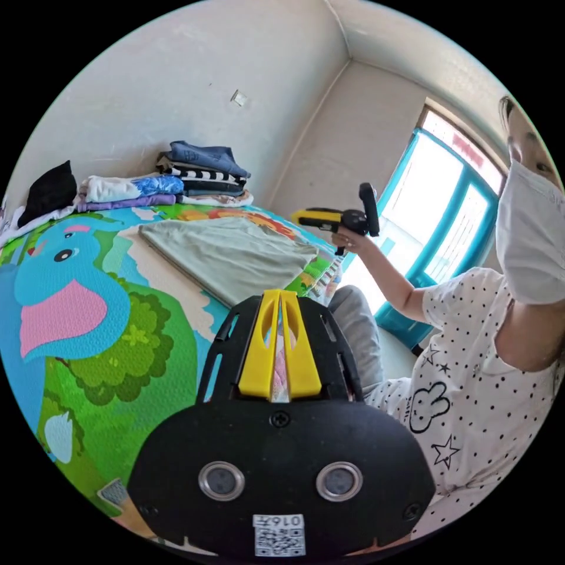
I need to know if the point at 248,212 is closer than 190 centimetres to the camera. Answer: Yes
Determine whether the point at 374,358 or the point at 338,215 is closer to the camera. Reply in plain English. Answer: The point at 338,215, I think.
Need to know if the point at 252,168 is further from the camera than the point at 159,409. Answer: Yes
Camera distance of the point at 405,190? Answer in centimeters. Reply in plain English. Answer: Somewhere near 152.8 centimetres.
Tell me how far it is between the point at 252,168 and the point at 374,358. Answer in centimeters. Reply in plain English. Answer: Best guess: 185.9 centimetres.
